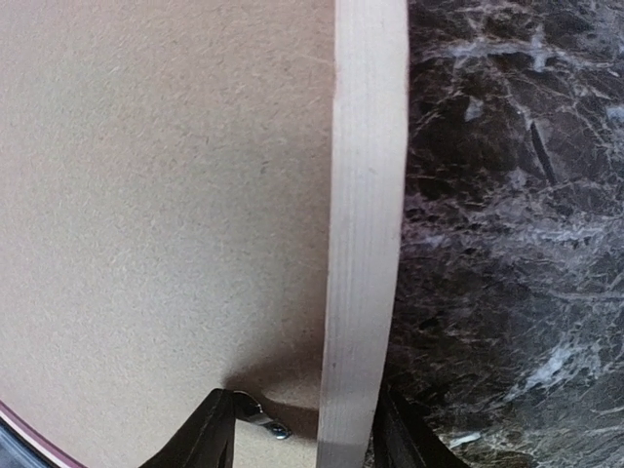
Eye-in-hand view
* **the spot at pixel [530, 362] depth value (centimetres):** 8
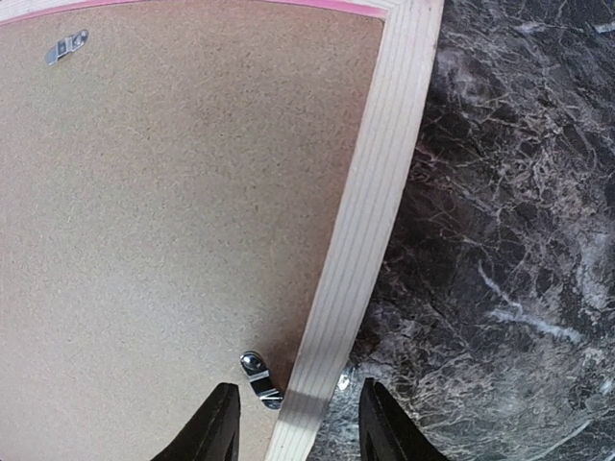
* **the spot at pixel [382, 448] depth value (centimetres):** 7
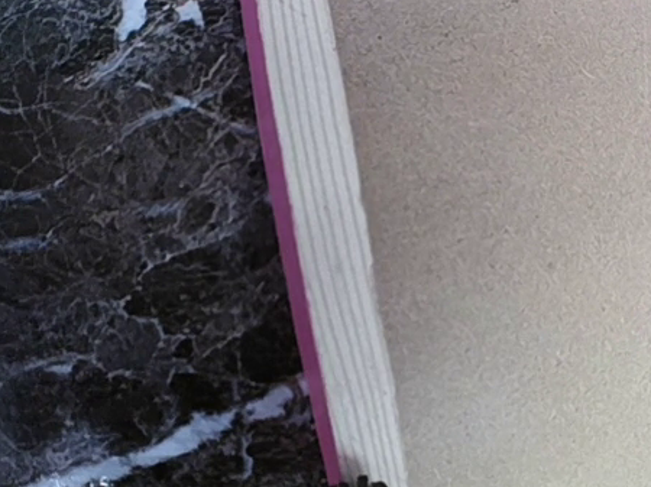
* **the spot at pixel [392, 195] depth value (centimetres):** 11
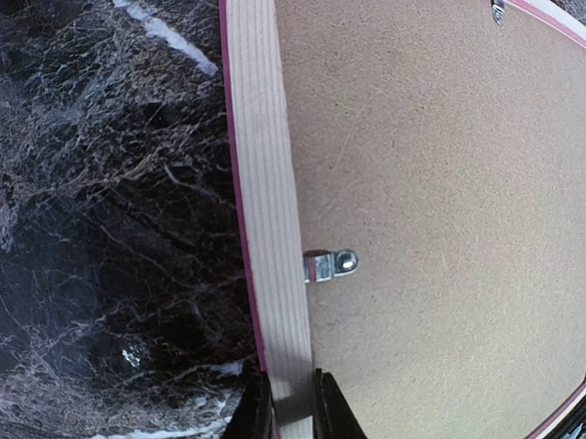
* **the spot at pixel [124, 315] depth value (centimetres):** 9
